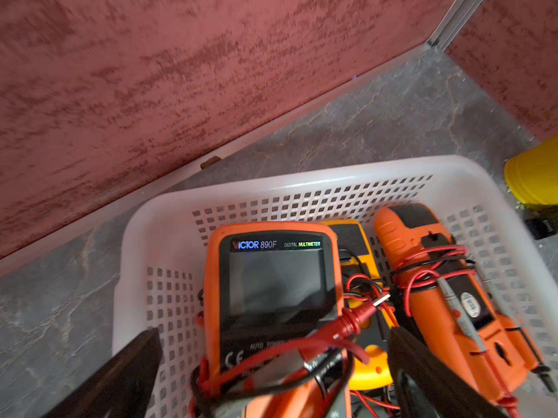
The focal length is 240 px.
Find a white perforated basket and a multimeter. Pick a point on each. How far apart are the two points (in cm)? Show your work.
White perforated basket: pixel (171, 227), depth: about 20.1 cm
Multimeter: pixel (273, 276), depth: about 13.5 cm
Offset across the image: about 9.0 cm
Depth offset = 20.1 - 13.5 = 6.6 cm
Straight-line distance = sqrt(offset across the image^2 + depth offset^2) = sqrt(9.0^2 + 6.6^2) = 11.2 cm
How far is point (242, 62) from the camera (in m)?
0.26
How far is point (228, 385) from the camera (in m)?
0.11
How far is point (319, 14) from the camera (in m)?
0.28
